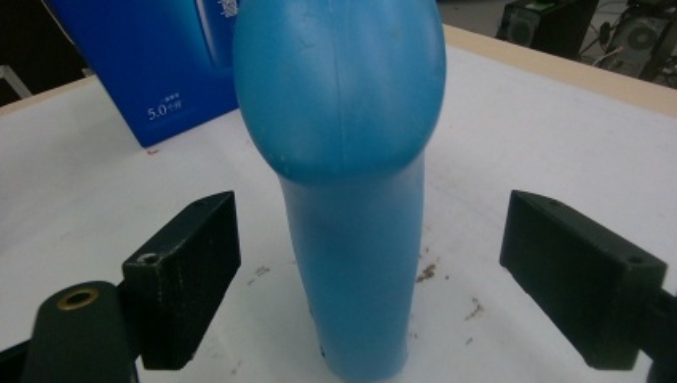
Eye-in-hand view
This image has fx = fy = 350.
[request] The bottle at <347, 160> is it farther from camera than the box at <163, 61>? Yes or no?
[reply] No
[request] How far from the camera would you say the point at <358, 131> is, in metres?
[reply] 0.069
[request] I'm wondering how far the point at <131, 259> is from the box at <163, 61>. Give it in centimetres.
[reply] 28.8
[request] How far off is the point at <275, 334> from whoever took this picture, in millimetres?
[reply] 192
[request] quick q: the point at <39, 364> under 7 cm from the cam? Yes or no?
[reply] Yes
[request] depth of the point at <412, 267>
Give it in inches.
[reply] 4.5
